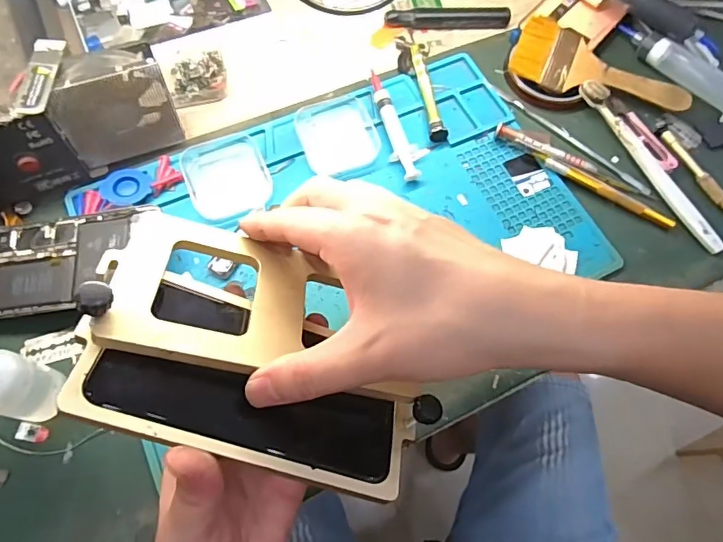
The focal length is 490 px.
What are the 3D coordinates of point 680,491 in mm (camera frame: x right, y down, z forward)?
(683, 473, 1043)

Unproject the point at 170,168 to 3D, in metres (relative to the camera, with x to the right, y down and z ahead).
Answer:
(-0.156, -0.084, 0.398)

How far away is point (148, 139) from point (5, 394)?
216 mm

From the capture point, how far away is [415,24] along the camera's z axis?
0.481m

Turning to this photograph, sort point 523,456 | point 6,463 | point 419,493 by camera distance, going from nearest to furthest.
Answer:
point 6,463
point 523,456
point 419,493

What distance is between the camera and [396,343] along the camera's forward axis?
0.192 metres

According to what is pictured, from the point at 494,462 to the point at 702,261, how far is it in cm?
32.6

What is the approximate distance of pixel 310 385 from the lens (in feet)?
0.675

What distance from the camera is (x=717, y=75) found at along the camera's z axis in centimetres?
44.9

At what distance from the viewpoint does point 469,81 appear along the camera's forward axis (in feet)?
1.492

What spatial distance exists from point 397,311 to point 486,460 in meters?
0.476

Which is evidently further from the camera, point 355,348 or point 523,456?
point 523,456

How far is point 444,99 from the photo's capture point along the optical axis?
17.61 inches

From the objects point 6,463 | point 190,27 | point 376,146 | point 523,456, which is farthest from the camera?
point 523,456

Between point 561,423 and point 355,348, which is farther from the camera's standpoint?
point 561,423

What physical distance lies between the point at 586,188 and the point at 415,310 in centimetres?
29.6

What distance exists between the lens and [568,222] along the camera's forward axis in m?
0.405

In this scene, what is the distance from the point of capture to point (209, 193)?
1.267 ft

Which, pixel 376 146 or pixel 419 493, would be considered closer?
pixel 376 146

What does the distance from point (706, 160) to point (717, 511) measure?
942 mm

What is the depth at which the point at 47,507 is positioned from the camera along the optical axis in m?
0.307

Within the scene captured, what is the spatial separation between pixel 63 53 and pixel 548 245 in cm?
37.9

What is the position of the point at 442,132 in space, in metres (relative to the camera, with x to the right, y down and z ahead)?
(0.069, -0.119, 0.419)
